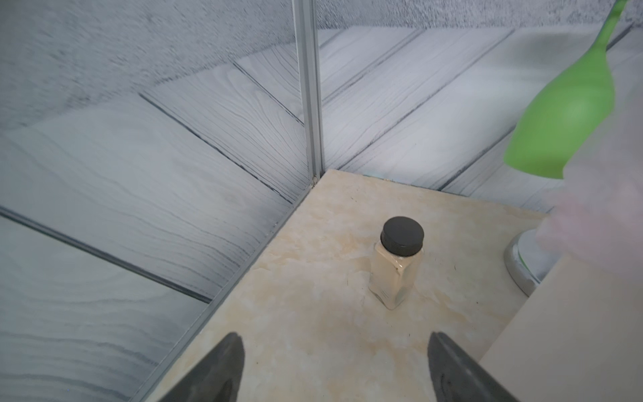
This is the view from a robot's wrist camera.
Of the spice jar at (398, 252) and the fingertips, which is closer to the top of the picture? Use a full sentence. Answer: The spice jar at (398, 252) is closer to the top edge than the fingertips.
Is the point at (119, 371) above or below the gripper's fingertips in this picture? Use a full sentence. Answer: In the picture, the point at (119, 371) is below the gripper's fingertips.
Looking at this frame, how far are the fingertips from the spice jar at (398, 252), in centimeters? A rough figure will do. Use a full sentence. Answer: Measured at the fingertips, my distance to the spice jar at (398, 252) is 14 centimeters.
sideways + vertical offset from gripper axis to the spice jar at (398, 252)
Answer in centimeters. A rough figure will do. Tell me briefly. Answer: Go 7 centimeters right and 4 centimeters down.
